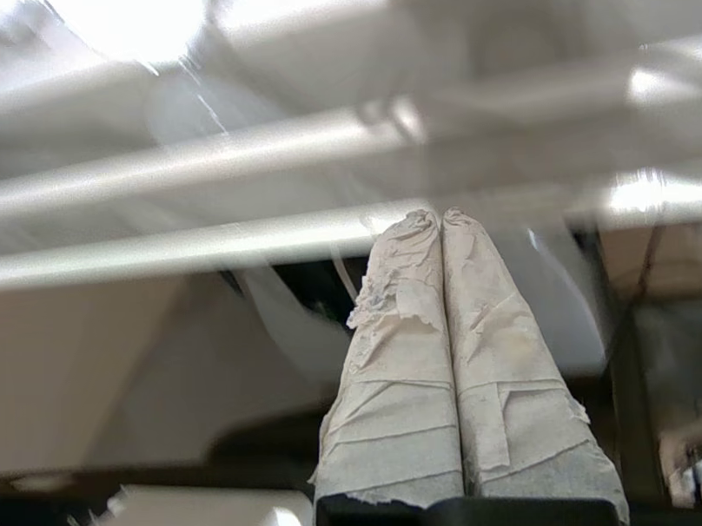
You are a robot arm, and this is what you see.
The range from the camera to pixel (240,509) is 44.3 cm.
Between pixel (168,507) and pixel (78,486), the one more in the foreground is pixel (168,507).
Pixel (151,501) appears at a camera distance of 49.3 cm.
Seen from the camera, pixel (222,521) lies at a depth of 43.5 cm.
